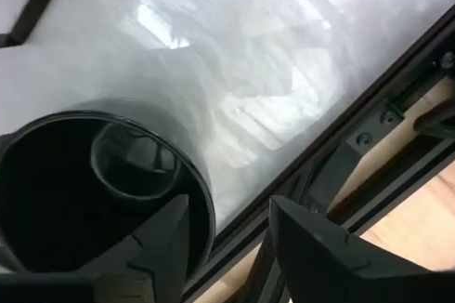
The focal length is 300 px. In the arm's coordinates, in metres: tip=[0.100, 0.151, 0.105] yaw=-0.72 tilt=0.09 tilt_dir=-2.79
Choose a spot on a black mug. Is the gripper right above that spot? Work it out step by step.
Black mug: at (89, 194)
Spot straight below the gripper: (230, 112)
Gap right in the image ≈ -0.101 m
Gap up in the image ≈ -0.056 m
Image right, in the arm's axes = (cos(yaw), sin(yaw)) = (cos(-0.72), sin(-0.72)) = (0.752, -0.659)
Image up, in the arm's axes = (-sin(yaw), cos(yaw)) = (0.659, 0.752)
Move = gap right × image right + gap up × image up = -0.101 × (0.752, -0.659) + (-0.056) × (0.659, 0.752) = (-0.113, 0.024) m
New position = tip + move = (0.100, 0.151) + (-0.113, 0.024) = (-0.013, 0.175) m
Distance to move = √((-0.113)² + 0.024²) = 0.116 m
Lined up (within 0.02 m)? 0.116 ≥ 0.02, so no
